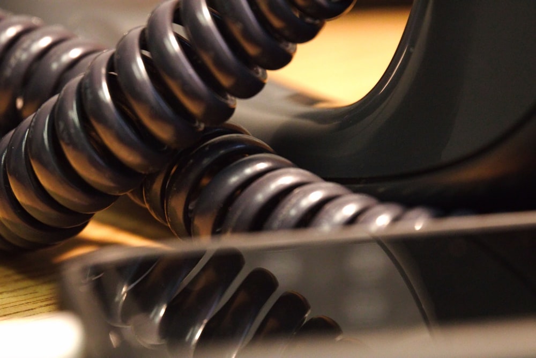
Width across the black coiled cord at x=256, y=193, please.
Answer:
0.011 m.
